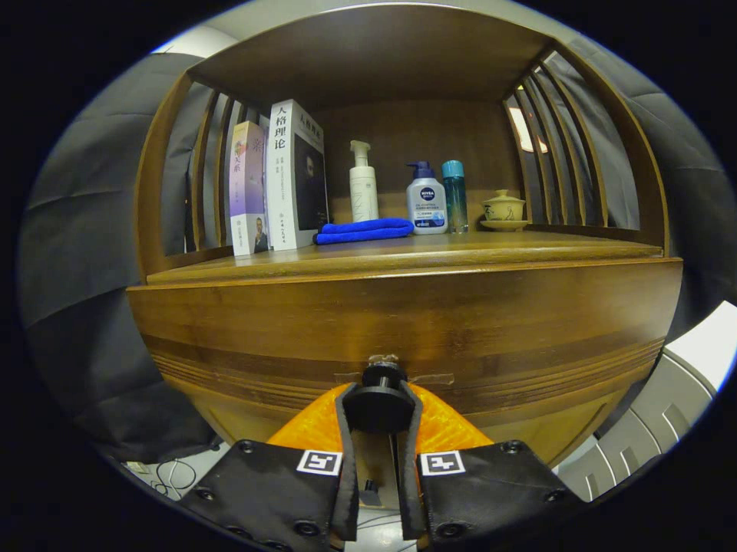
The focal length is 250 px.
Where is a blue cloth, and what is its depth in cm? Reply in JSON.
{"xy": [381, 228], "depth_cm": 33.6}
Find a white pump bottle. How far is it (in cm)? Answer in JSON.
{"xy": [360, 173], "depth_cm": 36.5}
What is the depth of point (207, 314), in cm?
16.7
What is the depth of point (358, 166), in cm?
36.6
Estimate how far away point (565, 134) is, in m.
0.226
